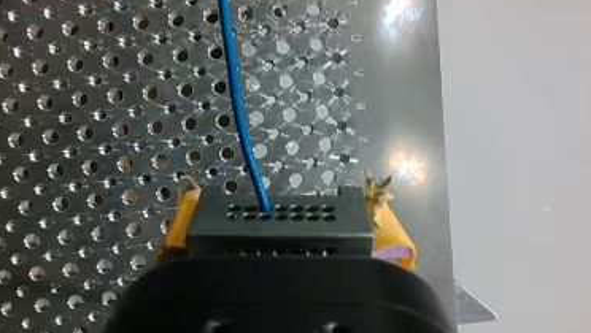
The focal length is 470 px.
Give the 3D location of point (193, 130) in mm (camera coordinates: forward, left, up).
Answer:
(285, 62, 21)

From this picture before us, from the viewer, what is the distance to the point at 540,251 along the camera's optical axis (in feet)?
1.018

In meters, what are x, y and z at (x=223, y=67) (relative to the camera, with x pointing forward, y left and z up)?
(0.283, 0.043, 0.059)

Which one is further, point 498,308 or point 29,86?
point 498,308

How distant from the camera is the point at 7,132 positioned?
276 millimetres

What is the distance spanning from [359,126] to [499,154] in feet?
0.300

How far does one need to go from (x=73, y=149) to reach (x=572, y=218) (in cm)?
31.3

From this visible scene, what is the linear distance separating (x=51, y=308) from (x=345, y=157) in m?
0.202

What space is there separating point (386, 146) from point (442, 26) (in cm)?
8.2

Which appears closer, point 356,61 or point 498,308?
point 356,61

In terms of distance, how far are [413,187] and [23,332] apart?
0.840 ft

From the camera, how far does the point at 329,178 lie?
292 millimetres

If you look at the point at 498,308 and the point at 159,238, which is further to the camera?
the point at 498,308

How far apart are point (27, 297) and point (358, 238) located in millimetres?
259

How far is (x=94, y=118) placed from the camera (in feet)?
0.916

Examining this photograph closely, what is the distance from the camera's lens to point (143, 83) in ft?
0.919

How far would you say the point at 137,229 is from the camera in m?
0.287

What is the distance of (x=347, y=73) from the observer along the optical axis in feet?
0.947

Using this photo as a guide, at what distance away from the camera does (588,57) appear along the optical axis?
11.96 inches

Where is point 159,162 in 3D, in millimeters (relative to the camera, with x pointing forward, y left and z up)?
(285, 82, 2)

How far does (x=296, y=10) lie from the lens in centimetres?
28.4
